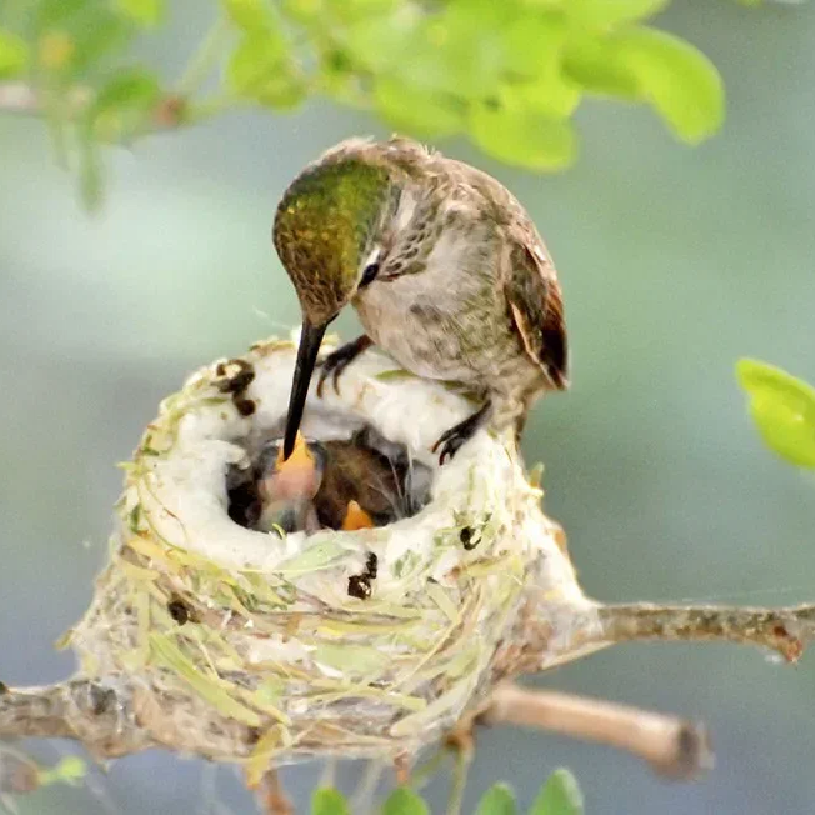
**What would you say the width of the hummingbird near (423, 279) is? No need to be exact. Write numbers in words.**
Three centimetres

